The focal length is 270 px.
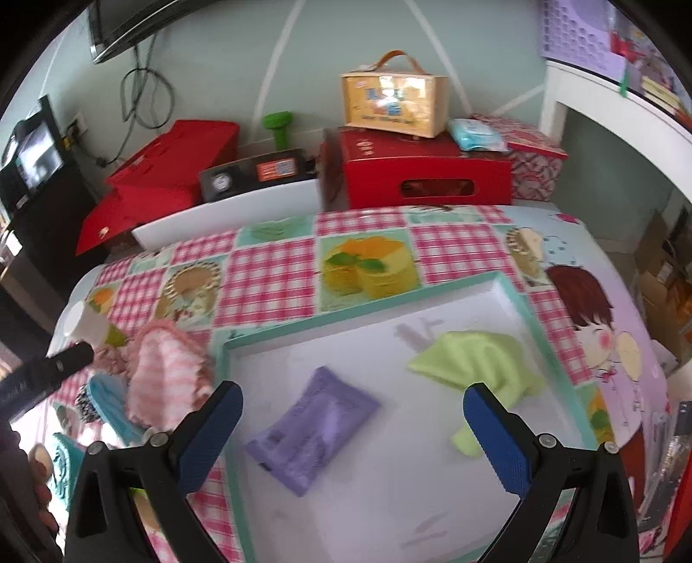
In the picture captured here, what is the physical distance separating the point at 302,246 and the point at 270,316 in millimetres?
108

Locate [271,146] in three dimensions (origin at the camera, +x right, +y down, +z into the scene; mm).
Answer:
(-207, -417, 585)

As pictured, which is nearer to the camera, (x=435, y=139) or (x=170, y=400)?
(x=170, y=400)

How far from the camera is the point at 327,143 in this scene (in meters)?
0.56

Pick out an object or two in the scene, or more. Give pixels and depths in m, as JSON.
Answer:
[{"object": "white tray", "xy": [389, 498], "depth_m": 0.164}, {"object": "green cloth", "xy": [475, 364], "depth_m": 0.191}, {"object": "purple cloth", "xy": [311, 427], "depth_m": 0.191}, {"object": "yellow bag", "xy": [394, 101], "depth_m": 0.404}, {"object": "pink cloth", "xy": [168, 381], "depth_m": 0.208}]

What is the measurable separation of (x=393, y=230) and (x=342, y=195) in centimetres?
19.9

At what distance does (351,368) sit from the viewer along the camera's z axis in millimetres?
235

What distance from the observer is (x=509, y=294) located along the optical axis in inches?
9.50

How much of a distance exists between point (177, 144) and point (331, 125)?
38.0 cm

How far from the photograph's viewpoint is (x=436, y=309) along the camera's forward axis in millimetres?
262

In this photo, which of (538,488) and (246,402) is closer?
(538,488)

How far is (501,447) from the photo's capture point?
0.227 ft

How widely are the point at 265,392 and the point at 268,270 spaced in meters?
0.16

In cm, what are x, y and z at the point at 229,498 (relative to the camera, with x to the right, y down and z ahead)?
(-9.8, 15.5, 15.5)

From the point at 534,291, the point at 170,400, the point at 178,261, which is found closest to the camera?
the point at 170,400

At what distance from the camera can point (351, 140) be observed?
0.47 metres

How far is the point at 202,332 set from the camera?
0.911 feet

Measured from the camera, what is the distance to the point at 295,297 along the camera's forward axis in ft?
0.96
